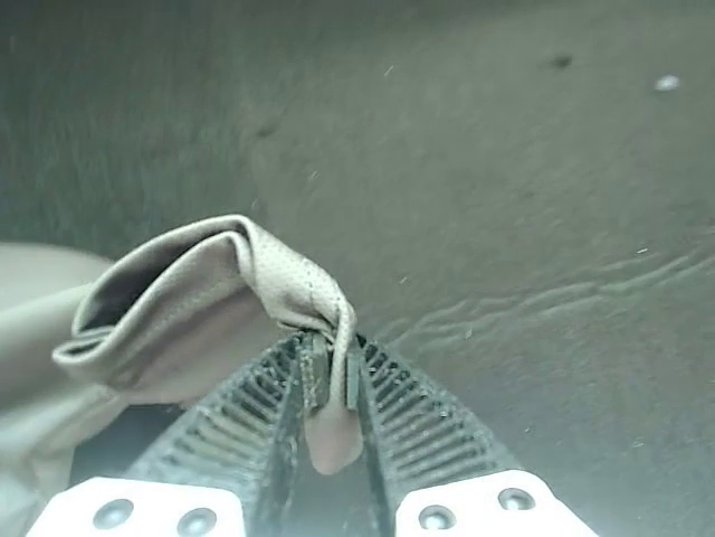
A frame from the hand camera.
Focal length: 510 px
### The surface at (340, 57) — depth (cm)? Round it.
25 centimeters.

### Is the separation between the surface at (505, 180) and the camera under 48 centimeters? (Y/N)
Y.

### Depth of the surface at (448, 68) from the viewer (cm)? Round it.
25 centimeters.

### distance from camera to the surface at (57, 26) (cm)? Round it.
24 centimeters.

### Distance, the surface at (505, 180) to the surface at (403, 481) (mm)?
192 millimeters.

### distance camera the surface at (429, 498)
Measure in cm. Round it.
8 centimeters.

